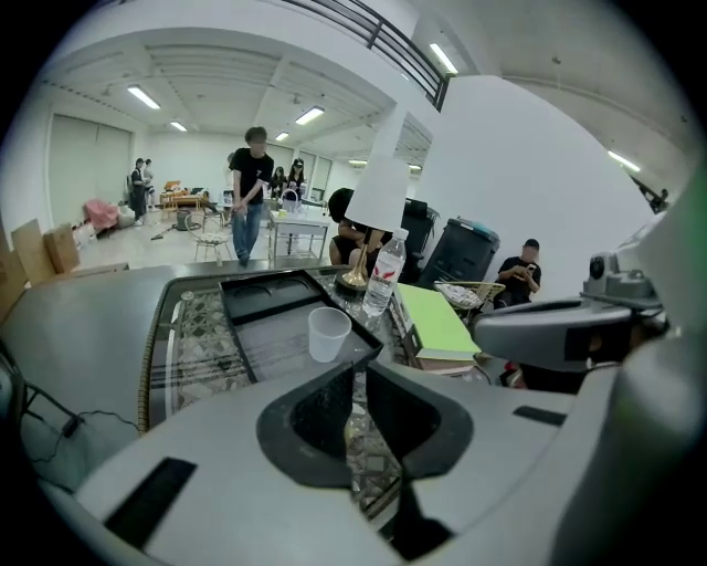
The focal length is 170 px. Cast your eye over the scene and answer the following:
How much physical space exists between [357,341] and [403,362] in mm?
110

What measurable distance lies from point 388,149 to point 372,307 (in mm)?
2404

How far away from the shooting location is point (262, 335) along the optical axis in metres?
0.275

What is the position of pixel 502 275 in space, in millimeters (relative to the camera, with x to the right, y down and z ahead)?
(1710, -83, 1576)

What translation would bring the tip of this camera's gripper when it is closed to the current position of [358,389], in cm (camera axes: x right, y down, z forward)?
(-0.3, 12.6, 14.2)

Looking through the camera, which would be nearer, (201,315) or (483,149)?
(201,315)

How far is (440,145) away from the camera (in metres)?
2.081

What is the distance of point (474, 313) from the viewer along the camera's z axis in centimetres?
178.8

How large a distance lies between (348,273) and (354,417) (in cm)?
39.7

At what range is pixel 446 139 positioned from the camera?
1976 mm

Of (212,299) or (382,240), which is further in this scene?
(382,240)

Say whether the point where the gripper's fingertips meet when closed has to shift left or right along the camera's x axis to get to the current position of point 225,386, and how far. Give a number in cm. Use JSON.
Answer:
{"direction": "left", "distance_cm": 20.2}

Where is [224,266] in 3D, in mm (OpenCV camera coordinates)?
(-1379, -169, 1500)

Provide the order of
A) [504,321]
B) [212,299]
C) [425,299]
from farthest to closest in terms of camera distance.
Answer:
[425,299]
[212,299]
[504,321]

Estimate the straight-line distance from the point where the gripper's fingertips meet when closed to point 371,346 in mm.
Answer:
230

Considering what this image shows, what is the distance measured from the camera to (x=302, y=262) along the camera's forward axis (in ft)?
6.872

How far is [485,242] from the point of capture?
4.323 feet

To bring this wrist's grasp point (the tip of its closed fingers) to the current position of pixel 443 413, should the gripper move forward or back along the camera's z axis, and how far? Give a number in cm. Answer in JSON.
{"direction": "back", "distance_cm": 6.8}

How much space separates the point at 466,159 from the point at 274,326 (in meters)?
2.997

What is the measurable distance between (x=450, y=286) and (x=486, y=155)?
6.894 feet

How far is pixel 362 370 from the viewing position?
0.941 feet

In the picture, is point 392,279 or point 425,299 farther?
point 425,299

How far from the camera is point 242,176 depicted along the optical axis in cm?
130.1

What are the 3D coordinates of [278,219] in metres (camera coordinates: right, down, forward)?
(-0.858, -0.715, 1.715)

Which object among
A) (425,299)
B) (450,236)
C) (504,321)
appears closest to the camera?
(504,321)

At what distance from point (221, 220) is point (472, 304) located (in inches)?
177.81

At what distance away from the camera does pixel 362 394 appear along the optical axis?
0.811 ft
